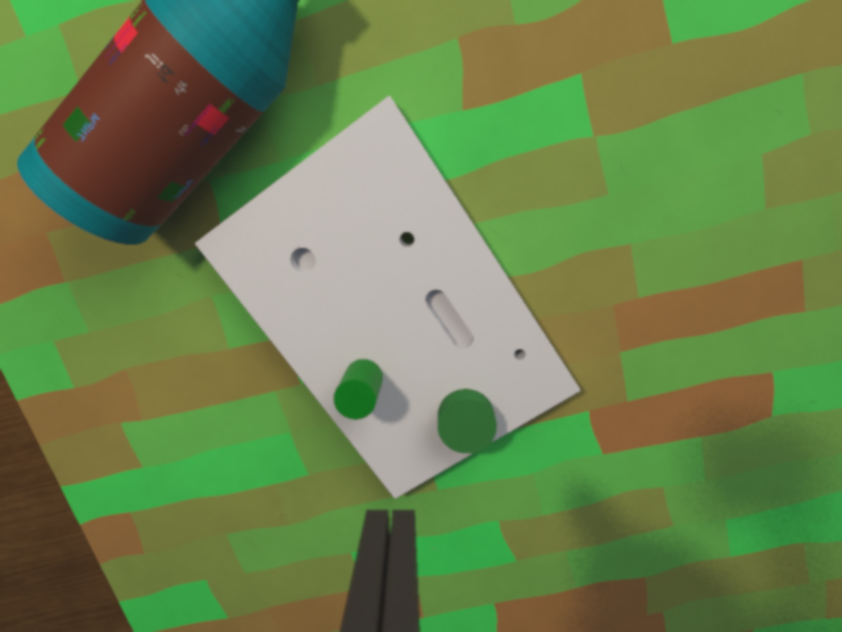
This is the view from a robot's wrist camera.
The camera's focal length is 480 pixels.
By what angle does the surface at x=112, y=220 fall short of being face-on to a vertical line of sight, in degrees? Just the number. 49
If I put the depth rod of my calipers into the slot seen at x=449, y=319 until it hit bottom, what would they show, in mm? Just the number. 8
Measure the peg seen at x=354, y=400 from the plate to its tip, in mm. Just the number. 35
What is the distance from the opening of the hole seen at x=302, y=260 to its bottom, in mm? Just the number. 8
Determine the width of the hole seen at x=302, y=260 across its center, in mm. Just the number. 15
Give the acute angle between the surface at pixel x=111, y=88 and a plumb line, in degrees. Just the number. 78
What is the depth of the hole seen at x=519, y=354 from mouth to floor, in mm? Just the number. 13
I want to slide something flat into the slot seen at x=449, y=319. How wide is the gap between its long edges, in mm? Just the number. 13
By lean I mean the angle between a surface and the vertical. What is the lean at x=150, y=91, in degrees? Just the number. 79
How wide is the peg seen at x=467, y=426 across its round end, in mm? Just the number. 36
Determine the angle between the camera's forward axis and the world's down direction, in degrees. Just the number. 15
